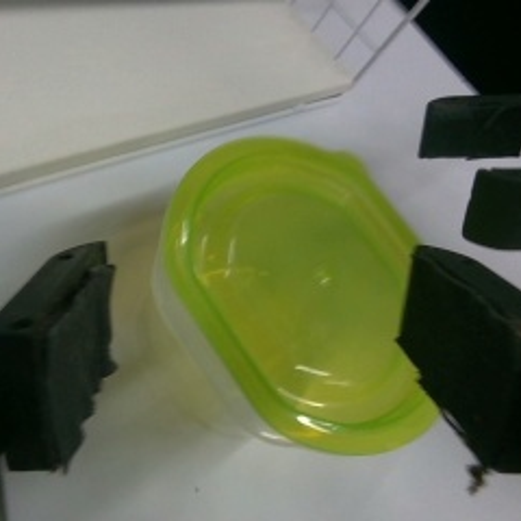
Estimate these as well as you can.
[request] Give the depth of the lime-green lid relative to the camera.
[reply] About 14.8 centimetres.
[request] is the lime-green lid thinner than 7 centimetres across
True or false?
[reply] False.
